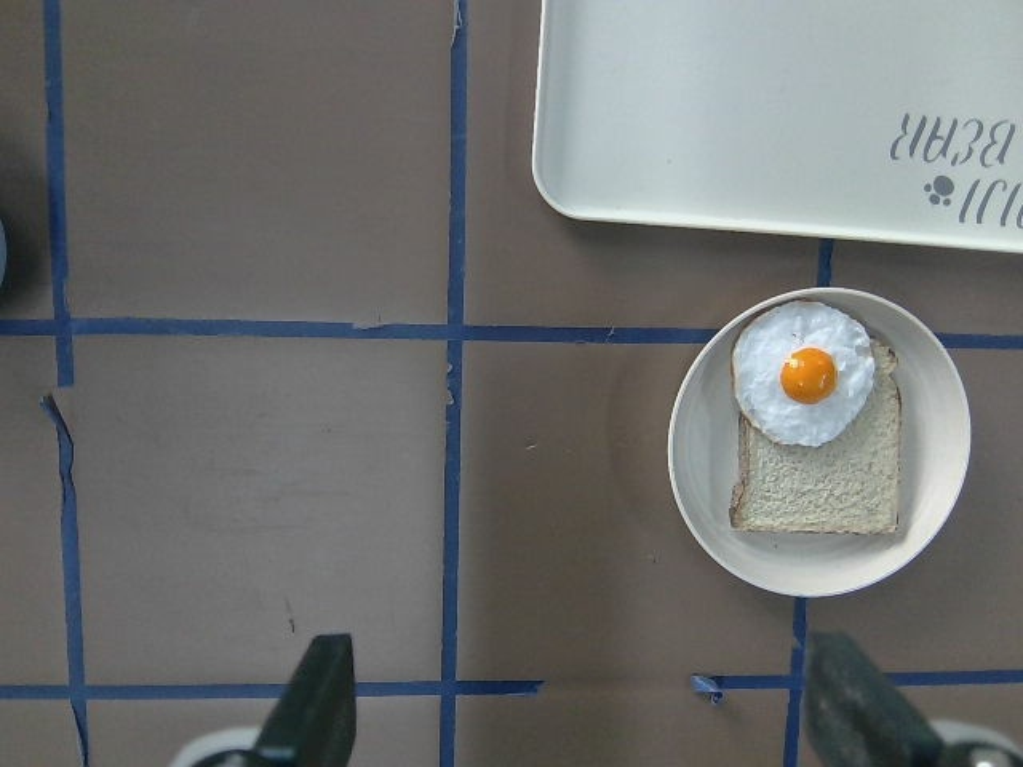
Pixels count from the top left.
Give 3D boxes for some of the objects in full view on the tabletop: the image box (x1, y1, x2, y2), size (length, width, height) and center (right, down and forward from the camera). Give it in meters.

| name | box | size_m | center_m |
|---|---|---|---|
| white bowl | [668, 288, 970, 596] | [0.194, 0.194, 0.025] | [0.197, 0.039, 0.481] |

